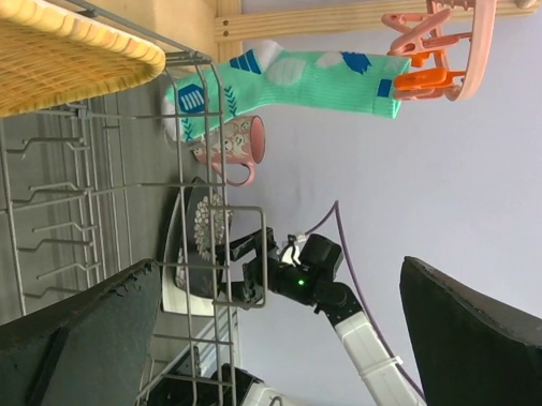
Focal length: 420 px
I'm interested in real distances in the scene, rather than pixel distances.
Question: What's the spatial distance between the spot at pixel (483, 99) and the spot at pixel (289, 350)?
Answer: About 67.6 centimetres.

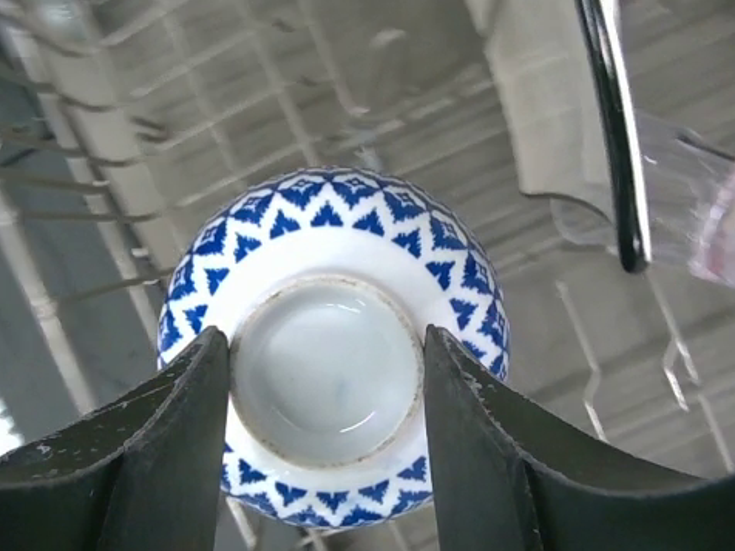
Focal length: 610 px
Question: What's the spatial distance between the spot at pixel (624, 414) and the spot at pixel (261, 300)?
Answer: About 27.8 centimetres.

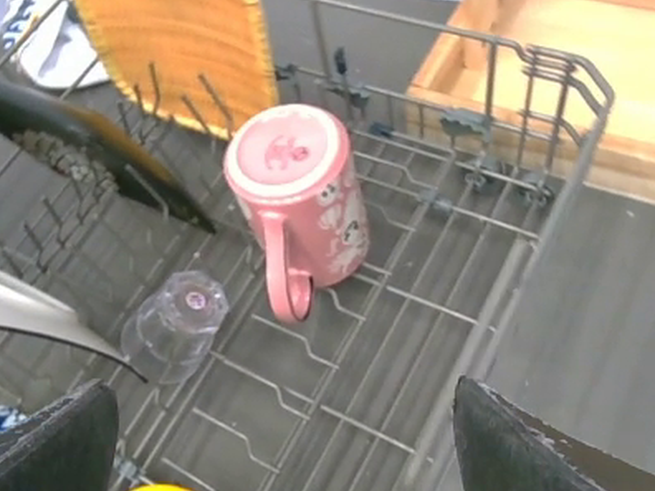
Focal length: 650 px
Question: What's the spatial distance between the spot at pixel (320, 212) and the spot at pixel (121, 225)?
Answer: About 26.6 centimetres.

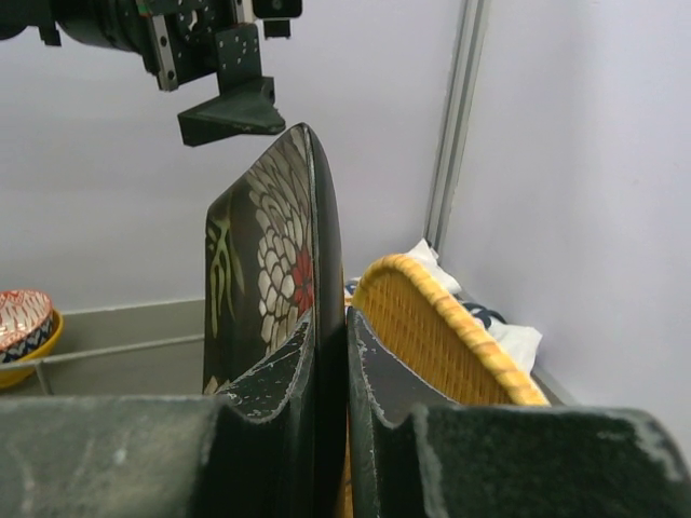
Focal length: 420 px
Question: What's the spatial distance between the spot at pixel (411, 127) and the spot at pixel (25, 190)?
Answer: About 55.2 centimetres.

